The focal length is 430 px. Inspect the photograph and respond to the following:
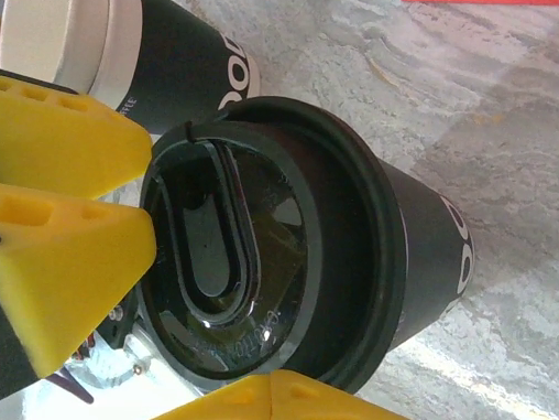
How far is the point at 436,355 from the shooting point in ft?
0.636

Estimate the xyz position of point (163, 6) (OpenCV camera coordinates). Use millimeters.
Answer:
(-58, -101, 216)

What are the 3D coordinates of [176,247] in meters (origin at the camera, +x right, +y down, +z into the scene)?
(-0.032, 0.012, 0.133)

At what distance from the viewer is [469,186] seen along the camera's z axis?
0.626 feet

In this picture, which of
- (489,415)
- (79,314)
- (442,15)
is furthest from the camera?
(442,15)

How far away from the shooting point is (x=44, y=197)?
0.308 ft

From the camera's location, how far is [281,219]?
11.0cm

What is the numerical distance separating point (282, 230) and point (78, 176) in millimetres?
85

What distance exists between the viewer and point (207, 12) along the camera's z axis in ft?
1.042

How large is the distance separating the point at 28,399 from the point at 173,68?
48.4 centimetres

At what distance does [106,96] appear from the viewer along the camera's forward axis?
0.200 metres

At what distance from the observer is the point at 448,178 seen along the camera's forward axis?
197mm

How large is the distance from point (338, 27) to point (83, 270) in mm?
203

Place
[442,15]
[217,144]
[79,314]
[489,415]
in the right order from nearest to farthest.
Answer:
[79,314] < [217,144] < [489,415] < [442,15]

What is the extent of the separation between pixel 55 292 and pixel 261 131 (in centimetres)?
5.9

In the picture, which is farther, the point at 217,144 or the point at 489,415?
the point at 489,415

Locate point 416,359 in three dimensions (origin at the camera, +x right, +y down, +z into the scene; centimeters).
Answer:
(6.4, 7.0, 20.0)

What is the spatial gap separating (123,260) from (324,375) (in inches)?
2.19

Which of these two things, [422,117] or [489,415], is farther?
[422,117]

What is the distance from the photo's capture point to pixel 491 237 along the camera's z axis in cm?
18.3

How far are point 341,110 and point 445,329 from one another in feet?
0.403

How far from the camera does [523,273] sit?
0.573ft

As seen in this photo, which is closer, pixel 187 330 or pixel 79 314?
pixel 79 314
